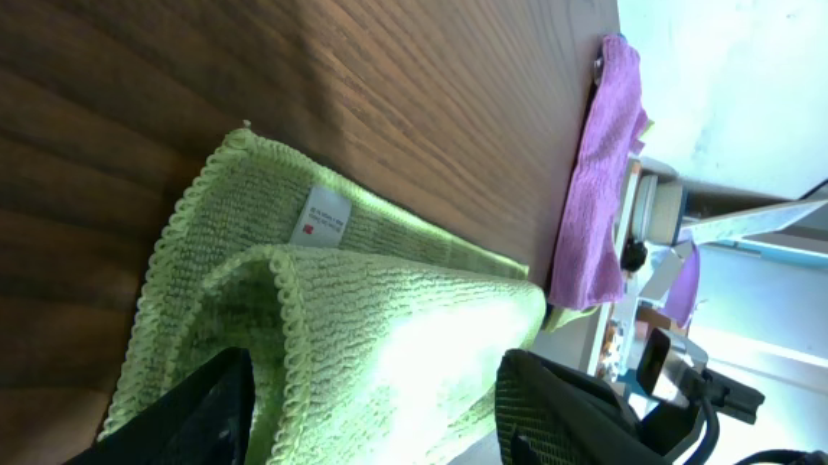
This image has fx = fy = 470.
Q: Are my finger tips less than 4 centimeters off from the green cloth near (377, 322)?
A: yes
